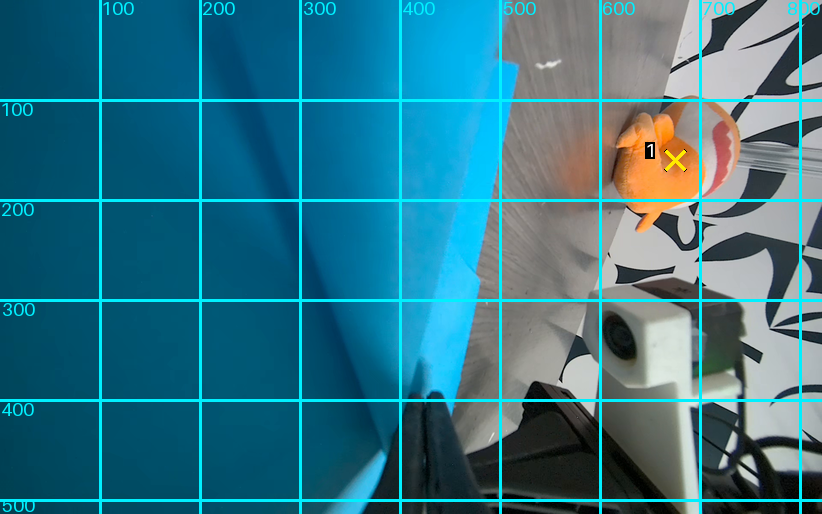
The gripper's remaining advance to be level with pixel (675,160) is 239 mm.
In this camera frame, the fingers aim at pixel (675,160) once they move up.
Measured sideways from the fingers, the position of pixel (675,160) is 269 mm to the right.
